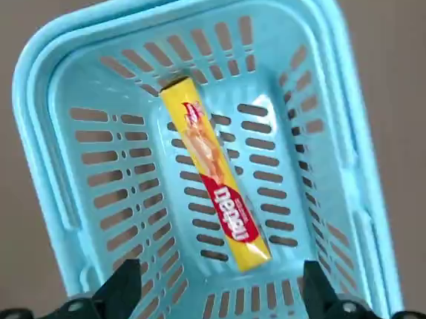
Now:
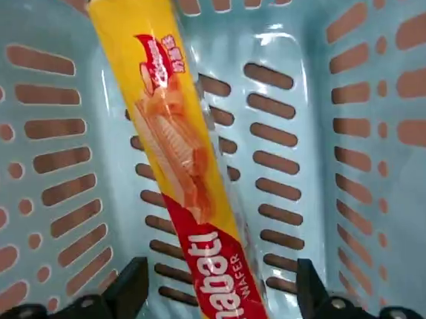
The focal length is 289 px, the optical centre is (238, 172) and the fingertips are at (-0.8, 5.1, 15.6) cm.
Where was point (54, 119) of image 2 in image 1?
[138, 148]
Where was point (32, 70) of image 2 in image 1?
[129, 124]
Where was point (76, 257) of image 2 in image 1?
[155, 222]
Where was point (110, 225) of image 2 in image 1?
[168, 209]
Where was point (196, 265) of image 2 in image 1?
[219, 206]
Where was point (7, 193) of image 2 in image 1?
[127, 182]
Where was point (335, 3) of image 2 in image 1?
[278, 65]
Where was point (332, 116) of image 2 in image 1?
[290, 127]
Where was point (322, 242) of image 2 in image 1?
[301, 208]
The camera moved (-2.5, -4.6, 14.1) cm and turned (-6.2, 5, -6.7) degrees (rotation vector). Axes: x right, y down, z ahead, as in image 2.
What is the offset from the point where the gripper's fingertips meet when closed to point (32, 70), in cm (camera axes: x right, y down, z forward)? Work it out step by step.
Same point in image 1: (129, 124)
Lens distortion: small
Without the rotation = (129, 124) rotated by (6.2, -5, 6.7) degrees = (104, 74)
Parallax in x = 104 − 32 = 72 px
Pixels from centre = 104 − 238 = -134 px
Depth = (focal length × move right − pixels from centre × move ahead) ÷ parallax = (289 × (-2.5) − (-134) × 14.1) ÷ 72 = (-722.5 − (-1889.4)) ÷ 72 = 1166.9 ÷ 72 = 16.2 cm
Right of the camera ≈ -11.7 cm
Down from the camera ≈ -5.8 cm
Offset = (right, down, depth) − fingertips = (-11.7, -5.8, 16.2) − (-0.8, 5.1, 15.6) = (-10.9, -10.9, 0.6) cm
Would the fingertips close on that exact spot? no
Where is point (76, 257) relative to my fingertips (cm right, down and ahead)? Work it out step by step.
Same point in image 1: (155, 222)
Lens distortion: small
Without the rotation = (155, 222) rotated by (6.2, -5, 6.7) degrees = (124, 180)
Parallax in y = 180 − 257 = -77 px
Pixels from centre = 180 − 172 = 8 px
Depth = (focal length × move down − pixels from centre × move ahead) ÷ parallax = (289 × (-4.6) − 8 × 14.1) ÷ (-77) = (-1329.4 − 112.8) ÷ (-77) = -1442.2 ÷ (-77) = 18.7 cm
Right of the camera ≈ -10.6 cm
Down from the camera ≈ 5.6 cm
Offset = (right, down, depth) − fingertips = (-10.6, 5.6, 18.7) − (-0.8, 5.1, 15.6) = (-9.8, 0.5, 3.1) cm
Would the fingertips close on that exact spot? no
